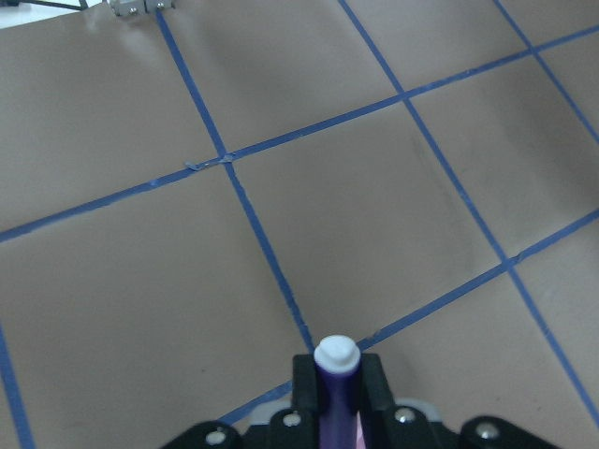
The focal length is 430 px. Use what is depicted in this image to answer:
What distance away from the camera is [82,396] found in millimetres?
369

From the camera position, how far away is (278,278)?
0.438 metres

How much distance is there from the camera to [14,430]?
35.0 centimetres

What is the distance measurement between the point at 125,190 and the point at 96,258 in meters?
0.074

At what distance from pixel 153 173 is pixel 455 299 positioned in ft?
1.138

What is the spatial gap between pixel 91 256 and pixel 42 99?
0.182 m

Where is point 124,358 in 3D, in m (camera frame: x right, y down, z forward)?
(-0.157, 0.118, 0.385)

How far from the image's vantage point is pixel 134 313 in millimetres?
399

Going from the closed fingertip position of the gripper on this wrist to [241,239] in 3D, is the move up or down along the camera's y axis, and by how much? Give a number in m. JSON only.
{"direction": "up", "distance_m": 0.043}

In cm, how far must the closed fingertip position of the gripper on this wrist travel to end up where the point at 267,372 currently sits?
26.1

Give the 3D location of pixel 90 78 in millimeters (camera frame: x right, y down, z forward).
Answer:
(-230, -162, 472)

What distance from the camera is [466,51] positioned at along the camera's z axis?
60.0 centimetres

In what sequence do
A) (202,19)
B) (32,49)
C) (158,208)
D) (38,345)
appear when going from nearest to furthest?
(38,345), (158,208), (32,49), (202,19)

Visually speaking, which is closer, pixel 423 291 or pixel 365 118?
pixel 423 291

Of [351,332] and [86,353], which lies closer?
[86,353]

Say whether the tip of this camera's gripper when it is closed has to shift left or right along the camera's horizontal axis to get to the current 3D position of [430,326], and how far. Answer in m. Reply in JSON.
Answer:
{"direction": "right", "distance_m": 0.122}

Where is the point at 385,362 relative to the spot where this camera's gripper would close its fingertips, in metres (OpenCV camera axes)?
(0.070, 0.077, 0.269)

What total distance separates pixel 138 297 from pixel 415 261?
11.25 inches

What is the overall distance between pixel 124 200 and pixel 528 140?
499 mm

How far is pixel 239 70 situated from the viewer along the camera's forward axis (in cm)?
51.4

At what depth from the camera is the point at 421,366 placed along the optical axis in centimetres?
43.6

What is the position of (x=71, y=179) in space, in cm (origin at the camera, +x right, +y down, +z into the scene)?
(-22.8, -4.7, 43.0)

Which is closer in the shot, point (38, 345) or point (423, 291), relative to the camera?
point (38, 345)

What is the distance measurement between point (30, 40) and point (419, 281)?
49.9 centimetres

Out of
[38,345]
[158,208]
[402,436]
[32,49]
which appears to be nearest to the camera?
[402,436]

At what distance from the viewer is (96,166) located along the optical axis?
439 mm

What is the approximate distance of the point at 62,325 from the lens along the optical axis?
38.4cm
